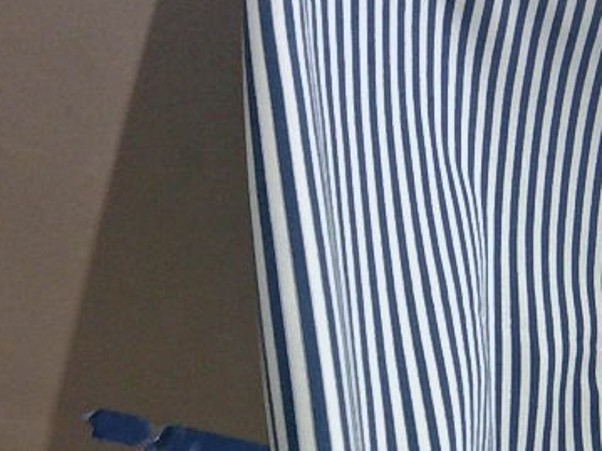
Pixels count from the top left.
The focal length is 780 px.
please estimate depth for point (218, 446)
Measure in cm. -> 25cm
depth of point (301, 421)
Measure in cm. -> 14cm
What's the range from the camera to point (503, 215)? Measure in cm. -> 25cm
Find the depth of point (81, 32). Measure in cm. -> 25cm
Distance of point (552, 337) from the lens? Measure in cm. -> 25cm
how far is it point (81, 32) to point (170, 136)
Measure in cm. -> 4cm
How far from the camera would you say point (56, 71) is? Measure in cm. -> 24cm
